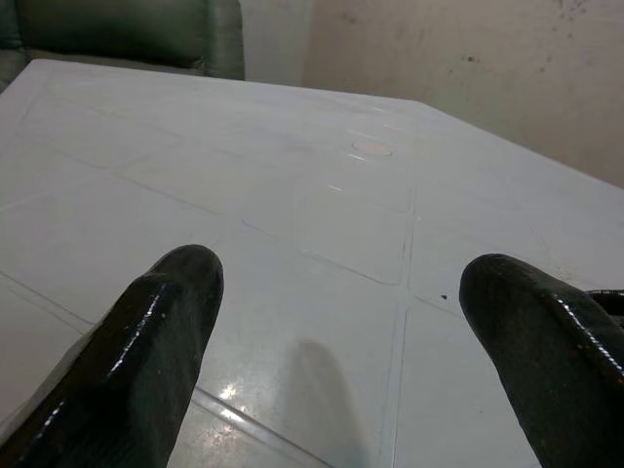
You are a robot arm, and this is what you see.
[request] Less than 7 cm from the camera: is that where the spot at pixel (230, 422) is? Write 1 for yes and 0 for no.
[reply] 0
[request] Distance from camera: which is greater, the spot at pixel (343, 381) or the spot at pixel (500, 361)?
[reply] spot at pixel (343, 381)
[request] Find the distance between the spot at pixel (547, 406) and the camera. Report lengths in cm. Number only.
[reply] 7.0
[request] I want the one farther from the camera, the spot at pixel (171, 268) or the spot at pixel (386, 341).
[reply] spot at pixel (386, 341)
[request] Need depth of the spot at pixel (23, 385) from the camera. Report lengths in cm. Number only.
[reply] 11.9
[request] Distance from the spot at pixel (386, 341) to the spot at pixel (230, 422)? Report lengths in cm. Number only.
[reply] 7.3
